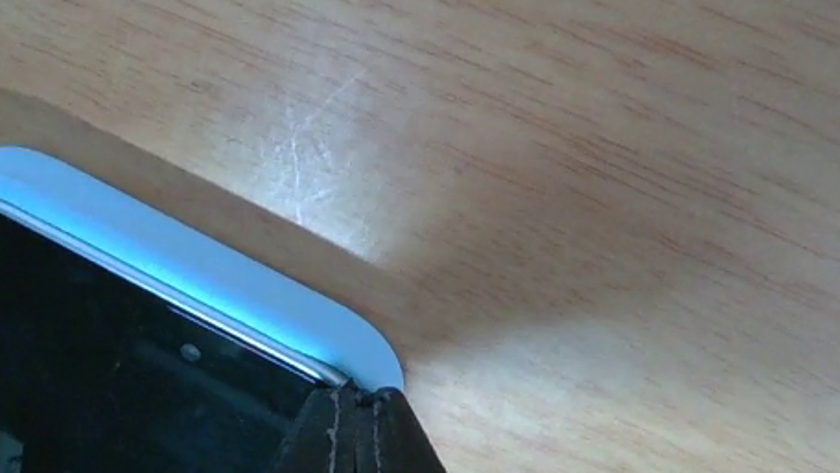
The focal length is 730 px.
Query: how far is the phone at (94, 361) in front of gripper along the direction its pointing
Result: 0.9 centimetres
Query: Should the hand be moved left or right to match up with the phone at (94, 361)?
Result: left
